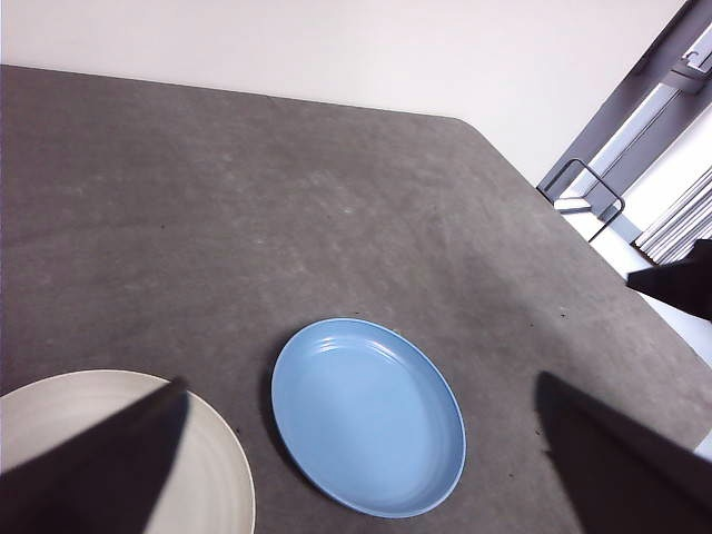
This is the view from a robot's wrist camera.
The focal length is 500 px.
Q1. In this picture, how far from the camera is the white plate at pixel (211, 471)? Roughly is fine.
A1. Depth: 39 cm.

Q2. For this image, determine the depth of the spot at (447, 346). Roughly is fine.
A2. I'd estimate 62 cm.

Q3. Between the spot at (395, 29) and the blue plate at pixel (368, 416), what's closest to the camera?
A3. The blue plate at pixel (368, 416) is closer to the camera.

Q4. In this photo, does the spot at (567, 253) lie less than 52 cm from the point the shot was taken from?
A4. No

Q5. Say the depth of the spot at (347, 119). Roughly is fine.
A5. 93 cm.

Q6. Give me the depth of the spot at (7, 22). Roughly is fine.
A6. I'd estimate 57 cm.

